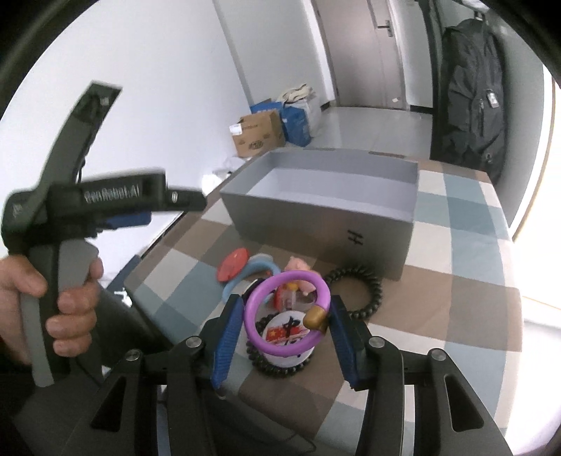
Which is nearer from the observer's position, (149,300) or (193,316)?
(193,316)

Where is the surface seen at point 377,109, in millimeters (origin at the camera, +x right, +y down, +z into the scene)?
(1014, -1486, 1906)

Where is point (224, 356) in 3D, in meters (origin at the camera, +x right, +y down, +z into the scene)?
(-0.025, 0.045, 0.076)

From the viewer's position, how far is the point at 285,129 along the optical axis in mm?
1225

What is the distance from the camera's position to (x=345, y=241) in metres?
0.163

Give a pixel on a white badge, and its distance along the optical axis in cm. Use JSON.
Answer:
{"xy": [286, 333], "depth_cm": 14.1}

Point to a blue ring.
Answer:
(258, 268)

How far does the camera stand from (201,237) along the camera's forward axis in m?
0.267

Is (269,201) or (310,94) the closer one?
(269,201)

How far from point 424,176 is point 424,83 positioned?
231.1 cm

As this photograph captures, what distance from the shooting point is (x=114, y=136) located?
0.629m

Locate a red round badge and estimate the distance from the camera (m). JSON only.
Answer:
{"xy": [232, 268], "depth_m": 0.198}

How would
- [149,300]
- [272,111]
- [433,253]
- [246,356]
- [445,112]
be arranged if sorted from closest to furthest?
[246,356] < [433,253] < [149,300] < [445,112] < [272,111]

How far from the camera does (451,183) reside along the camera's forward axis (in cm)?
22.9

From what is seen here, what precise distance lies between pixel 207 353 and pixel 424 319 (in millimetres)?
149

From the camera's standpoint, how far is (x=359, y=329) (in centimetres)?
8.3

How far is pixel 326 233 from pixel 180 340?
16.0cm

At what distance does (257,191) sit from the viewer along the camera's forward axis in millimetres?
259

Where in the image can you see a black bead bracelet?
(372, 293)

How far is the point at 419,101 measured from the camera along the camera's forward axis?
1614 millimetres

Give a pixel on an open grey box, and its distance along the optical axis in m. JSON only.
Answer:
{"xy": [326, 210], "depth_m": 0.153}

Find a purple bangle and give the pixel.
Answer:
(253, 309)

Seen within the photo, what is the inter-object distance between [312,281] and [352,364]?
61mm
